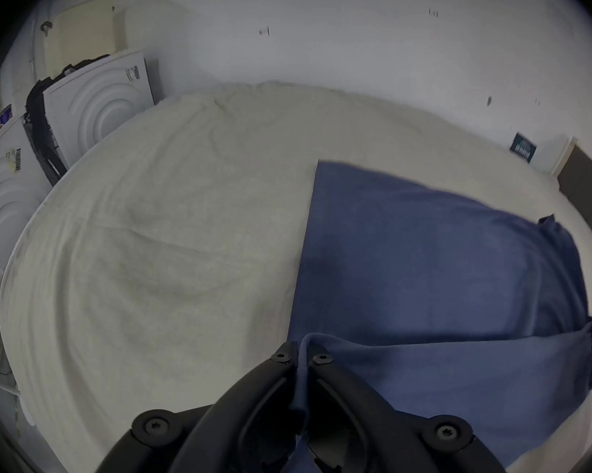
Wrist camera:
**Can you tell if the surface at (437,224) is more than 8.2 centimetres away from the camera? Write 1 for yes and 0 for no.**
1

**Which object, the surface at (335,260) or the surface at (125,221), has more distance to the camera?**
The surface at (125,221) is the more distant one.

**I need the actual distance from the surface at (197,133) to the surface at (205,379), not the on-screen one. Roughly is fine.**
The distance is about 40 centimetres.

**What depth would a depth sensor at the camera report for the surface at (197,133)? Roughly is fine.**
35 centimetres or so.

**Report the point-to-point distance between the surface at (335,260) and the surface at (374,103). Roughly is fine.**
Looks like 64 centimetres.

